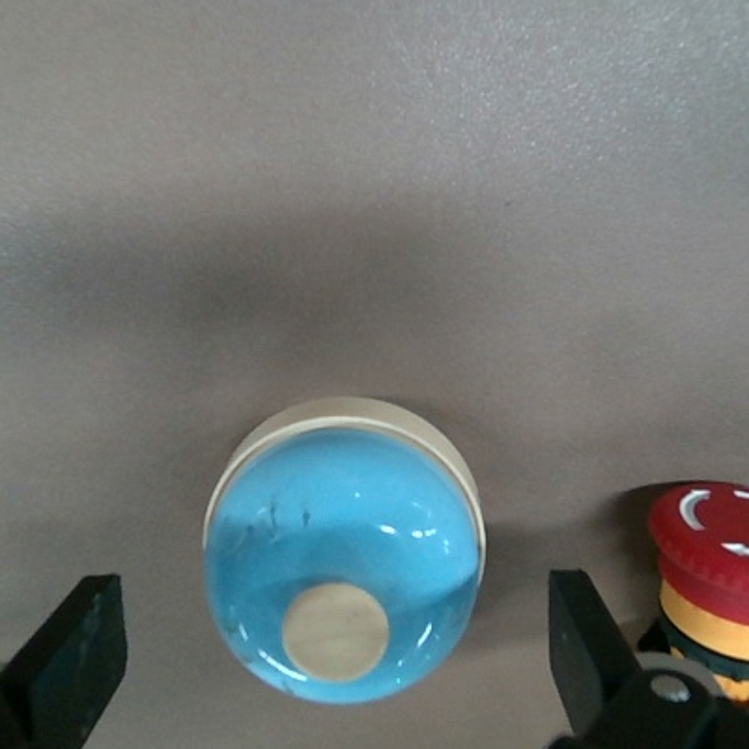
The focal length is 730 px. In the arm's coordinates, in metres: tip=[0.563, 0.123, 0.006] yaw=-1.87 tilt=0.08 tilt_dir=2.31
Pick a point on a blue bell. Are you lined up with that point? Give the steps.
Blue bell: pixel (346, 548)
Where the gripper would land: (335, 585)
Gap right in the picture ≈ 0.005 m
Gap up in the picture ≈ 0.021 m
Picture right, in the arm's axes = (cos(yaw), sin(yaw)) = (cos(-1.87), sin(-1.87)) = (-0.295, -0.956)
Picture up, in the arm's axes = (-sin(yaw), cos(yaw)) = (0.956, -0.295)
Move = gap right × picture right + gap up × picture up = 0.005 × (-0.295, -0.956) + 0.021 × (0.956, -0.295) = (0.019, -0.011) m
Target = tip + move = (0.563, 0.123) + (0.019, -0.011) = (0.582, 0.112) m
Distance to move = √(0.019² + (-0.011)²) = 0.022 m
Lined up (within 0.02 m)? 0.022 ≥ 0.02, so no
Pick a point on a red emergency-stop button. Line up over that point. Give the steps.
Red emergency-stop button: pixel (746, 572)
Where the gripper would land: (335, 585)
Gap right in the picture ≈ 0.082 m
Gap up in the picture ≈ 0.015 m
Picture right, in the arm's axes = (cos(yaw), sin(yaw)) = (cos(-1.87), sin(-1.87)) = (-0.295, -0.956)
Picture up, in the arm's axes = (-sin(yaw), cos(yaw)) = (0.956, -0.295)
Move = gap right × picture right + gap up × picture up = 0.082 × (-0.295, -0.956) + 0.015 × (0.956, -0.295) = (-0.010, -0.083) m
Target = tip + move = (0.563, 0.123) + (-0.010, -0.083) = (0.553, 0.040) m
Distance to move = √((-0.010)² + (-0.083)²) = 0.084 m
Lined up before moving (within 0.02 m)? 0.084 ≥ 0.02, so no
